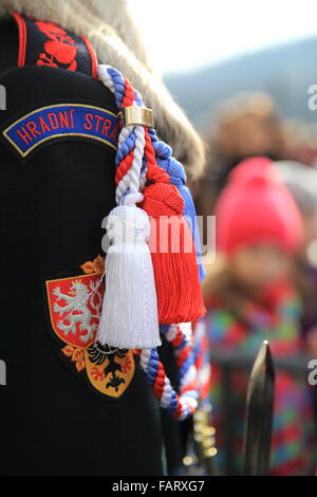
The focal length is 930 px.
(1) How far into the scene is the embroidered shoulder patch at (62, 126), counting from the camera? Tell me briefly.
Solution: 607 mm, roughly.
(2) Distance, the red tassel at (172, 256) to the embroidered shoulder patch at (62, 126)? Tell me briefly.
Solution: Best guess: 112 mm.
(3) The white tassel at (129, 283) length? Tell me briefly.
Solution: Maybe 92 mm.
